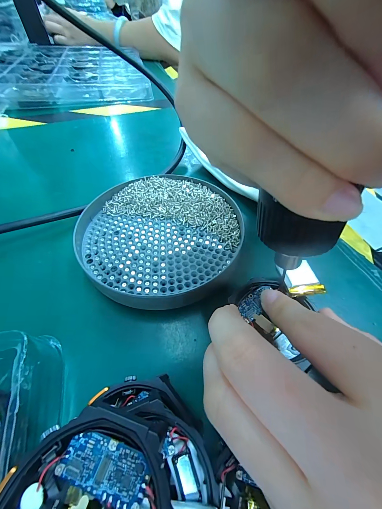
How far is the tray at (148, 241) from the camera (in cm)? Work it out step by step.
Endpoints: (73, 242), (243, 242)
Actual size ~ 12.6 cm
Size in the image = 243 - 73 = 170 px
Focal length ~ 220 px
Distance from the camera = focal length * actual size / size in the image = 220 * 12.6 / 170 = 16.3 cm
